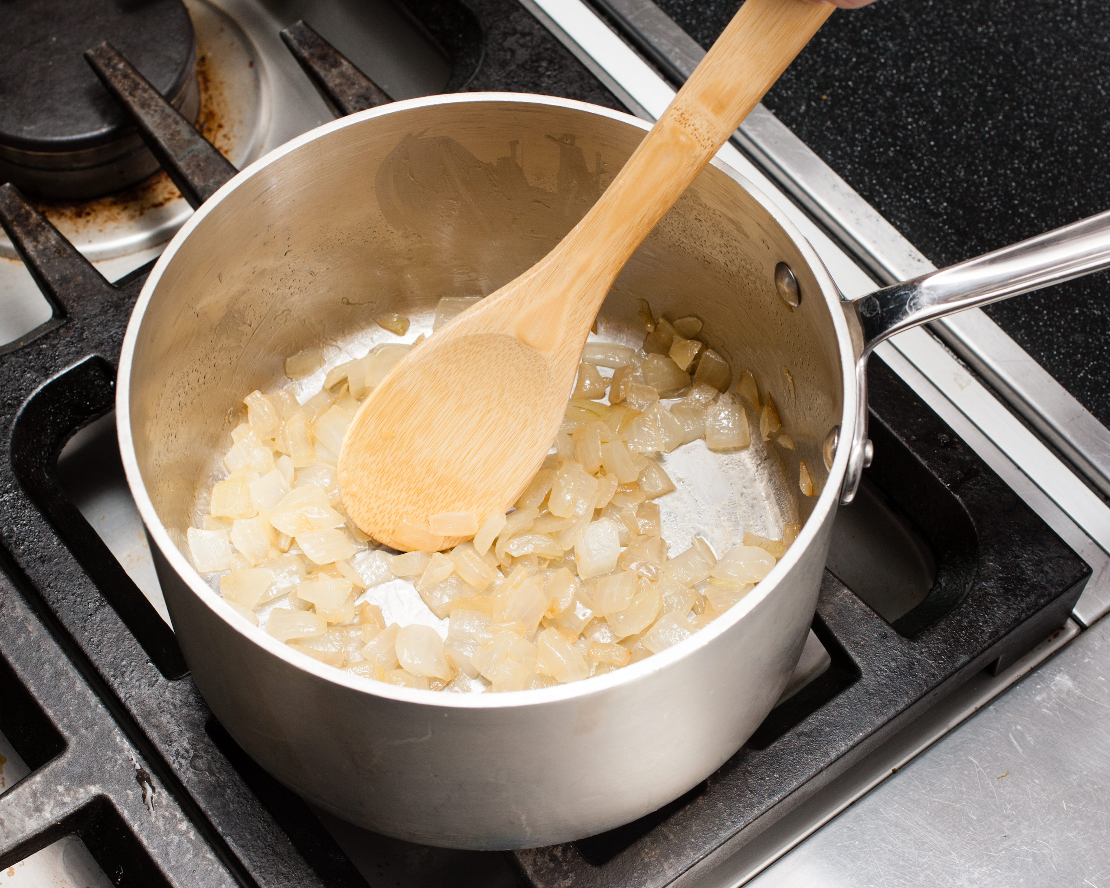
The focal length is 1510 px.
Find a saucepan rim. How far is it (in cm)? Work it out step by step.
Location: (504, 697)
Edges: (115, 414), (843, 458)
Apparent span = √((843 - 115)² + (458 - 414)²) = 729 px
Physical span ≈ 18.5 cm
Depth = focal length × physical span / apparent span = 1510 × 18.5 / 729 = 38.3 cm
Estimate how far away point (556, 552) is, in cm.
49.1
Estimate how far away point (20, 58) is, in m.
0.535
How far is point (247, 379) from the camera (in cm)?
52.1
